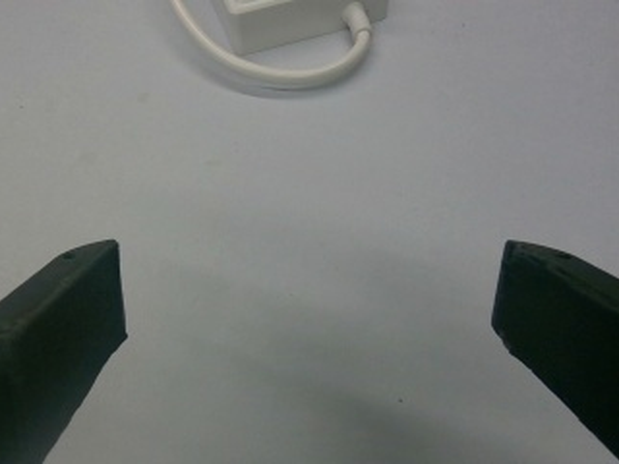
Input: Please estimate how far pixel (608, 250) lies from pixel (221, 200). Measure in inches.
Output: The distance is about 5.8 in.
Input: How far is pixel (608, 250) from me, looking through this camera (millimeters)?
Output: Looks like 165 mm.
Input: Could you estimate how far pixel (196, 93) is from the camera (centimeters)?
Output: I'd estimate 20.3 cm.
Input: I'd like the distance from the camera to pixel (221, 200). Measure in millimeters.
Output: It's 172 mm away.
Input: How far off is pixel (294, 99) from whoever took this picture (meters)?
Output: It's 0.202 m away.
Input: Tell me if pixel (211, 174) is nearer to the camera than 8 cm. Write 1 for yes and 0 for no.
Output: 0
